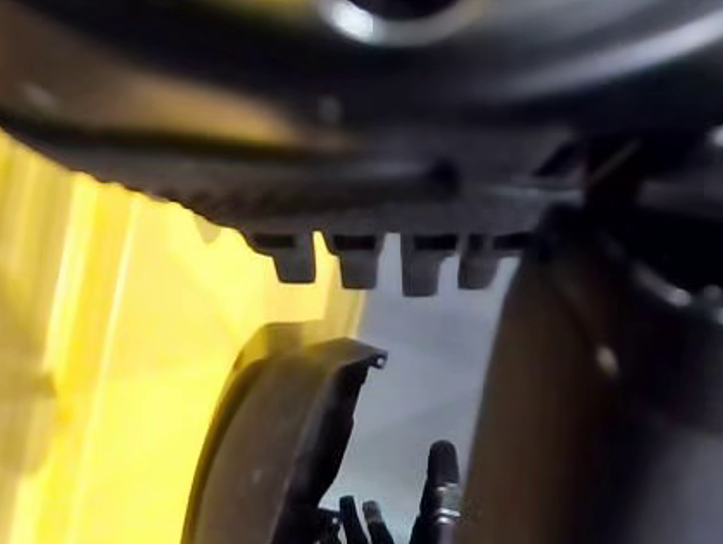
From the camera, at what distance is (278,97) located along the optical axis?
1.92 inches

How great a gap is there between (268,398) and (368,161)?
0.734ft

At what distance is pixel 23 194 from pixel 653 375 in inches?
5.50

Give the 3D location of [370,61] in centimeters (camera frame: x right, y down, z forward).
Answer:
(0.1, -1.8, 4.7)

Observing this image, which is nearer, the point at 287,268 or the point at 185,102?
the point at 185,102

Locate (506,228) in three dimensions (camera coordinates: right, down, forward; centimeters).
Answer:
(2.0, -0.6, 7.0)

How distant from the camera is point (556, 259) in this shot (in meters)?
0.053

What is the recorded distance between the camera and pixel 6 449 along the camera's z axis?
0.139m

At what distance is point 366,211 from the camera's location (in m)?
0.065

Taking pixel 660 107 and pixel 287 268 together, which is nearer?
pixel 660 107

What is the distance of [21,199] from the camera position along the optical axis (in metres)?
0.131

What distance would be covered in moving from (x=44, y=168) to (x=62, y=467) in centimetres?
8.3

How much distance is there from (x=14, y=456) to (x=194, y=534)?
0.490 feet

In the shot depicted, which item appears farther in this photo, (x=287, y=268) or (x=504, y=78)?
(x=287, y=268)

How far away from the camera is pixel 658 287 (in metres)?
0.044

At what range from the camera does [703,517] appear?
4.3 centimetres

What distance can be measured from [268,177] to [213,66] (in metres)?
0.012

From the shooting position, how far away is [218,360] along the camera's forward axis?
0.248 metres

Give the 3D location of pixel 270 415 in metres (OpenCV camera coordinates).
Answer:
(-0.046, 0.072, 0.253)

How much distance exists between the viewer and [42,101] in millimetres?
53

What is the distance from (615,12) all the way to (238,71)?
3.2 centimetres
